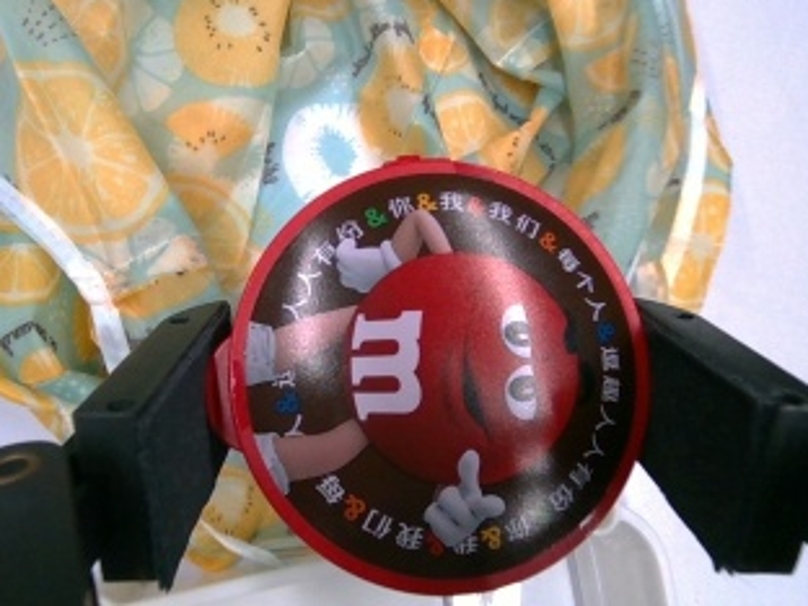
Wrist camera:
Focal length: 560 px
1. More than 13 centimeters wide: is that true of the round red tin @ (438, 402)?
nope
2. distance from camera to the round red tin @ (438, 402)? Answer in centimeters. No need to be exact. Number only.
8
